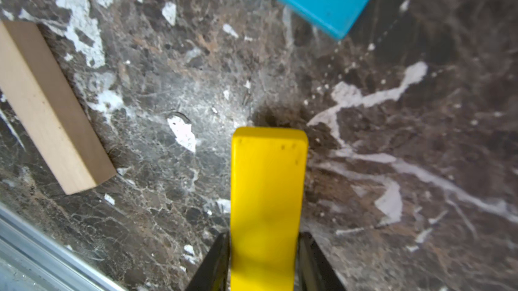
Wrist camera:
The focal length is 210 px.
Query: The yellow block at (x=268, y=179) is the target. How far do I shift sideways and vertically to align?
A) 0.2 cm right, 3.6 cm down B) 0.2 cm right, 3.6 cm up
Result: B
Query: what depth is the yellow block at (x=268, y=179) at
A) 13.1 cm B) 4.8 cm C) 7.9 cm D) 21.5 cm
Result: C
